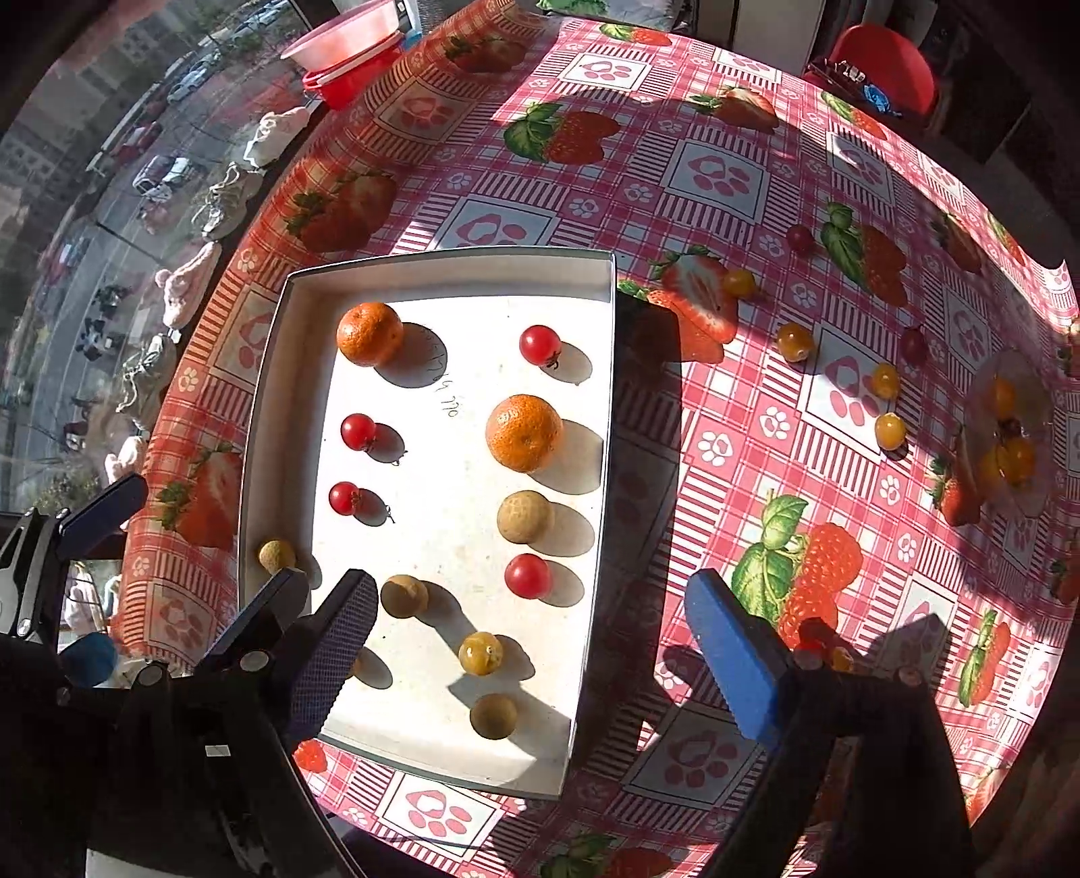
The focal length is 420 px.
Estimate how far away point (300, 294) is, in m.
0.236
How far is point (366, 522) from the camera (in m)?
0.229
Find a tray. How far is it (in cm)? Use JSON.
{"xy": [466, 306], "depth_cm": 23.4}
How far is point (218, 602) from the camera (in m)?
0.244
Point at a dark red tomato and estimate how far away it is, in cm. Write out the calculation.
Position in the image: (526, 574)
Endpoints: (504, 576), (551, 576)
Apparent span = 551 - 504 = 47 px
Physical span ≈ 2.3 cm
Distance from the camera = focal length * physical span / apparent span = 420 * 2.3 / 47 = 20.6 cm
